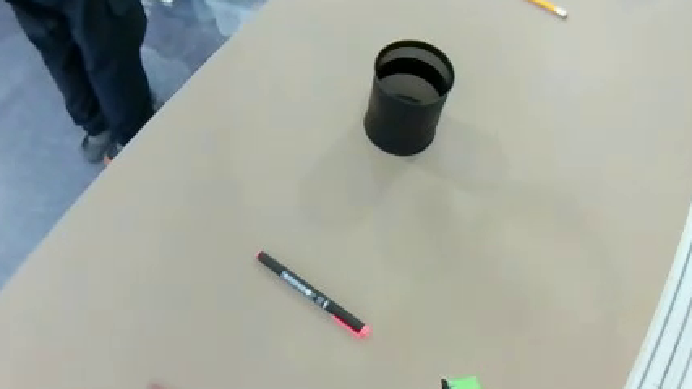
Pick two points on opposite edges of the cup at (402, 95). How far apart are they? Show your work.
True size ~ 7.5 cm
Opposite edges: (373, 85), (442, 110)
Apparent size = sqrt((442 - 373)**2 + (110 - 85)**2) = 73 px
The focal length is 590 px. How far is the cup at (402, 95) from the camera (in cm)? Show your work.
Distance = focal length * true size / apparent size = 590 * 7.5 / 73 = 60.6 cm
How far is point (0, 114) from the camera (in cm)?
184.2
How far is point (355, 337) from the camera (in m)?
0.56
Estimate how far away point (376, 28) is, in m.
0.71
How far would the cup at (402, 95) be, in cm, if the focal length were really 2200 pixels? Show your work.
Distance = focal length * true size / apparent size = 2200 * 7.5 / 73 = 226.0 cm
